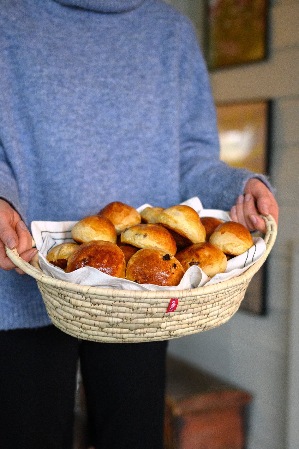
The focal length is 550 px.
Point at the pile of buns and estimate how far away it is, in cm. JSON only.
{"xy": [150, 244], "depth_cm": 88.6}
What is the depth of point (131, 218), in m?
0.99
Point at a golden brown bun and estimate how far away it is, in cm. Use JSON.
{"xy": [98, 258], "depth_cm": 82.8}
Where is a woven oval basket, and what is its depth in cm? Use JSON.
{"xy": [140, 305], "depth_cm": 77.1}
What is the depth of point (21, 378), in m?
1.00
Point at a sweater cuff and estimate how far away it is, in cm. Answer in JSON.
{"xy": [260, 178], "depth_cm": 107.1}
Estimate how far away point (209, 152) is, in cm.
128.7
